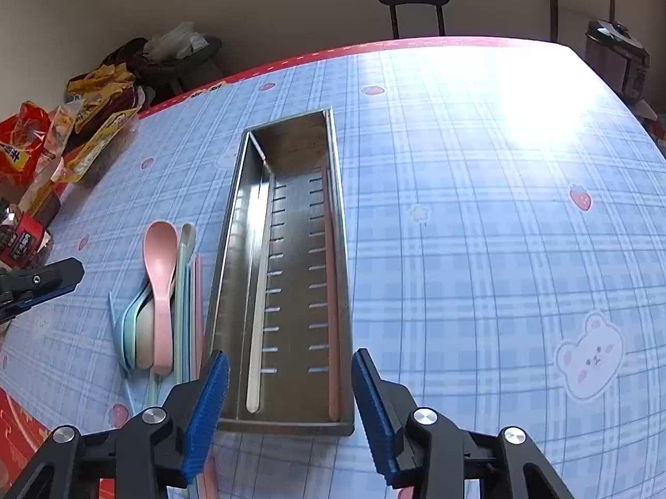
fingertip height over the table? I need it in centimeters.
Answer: 8.3
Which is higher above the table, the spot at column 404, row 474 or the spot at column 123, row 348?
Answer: spot at column 404, row 474
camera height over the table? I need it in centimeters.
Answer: 20.6
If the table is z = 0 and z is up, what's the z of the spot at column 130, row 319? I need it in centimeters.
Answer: 2.8
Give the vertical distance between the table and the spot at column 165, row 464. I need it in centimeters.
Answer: 14.5
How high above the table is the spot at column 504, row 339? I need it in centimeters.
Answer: 0.0
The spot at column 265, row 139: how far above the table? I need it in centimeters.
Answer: 2.5
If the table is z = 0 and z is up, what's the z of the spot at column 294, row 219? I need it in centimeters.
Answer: 0.0
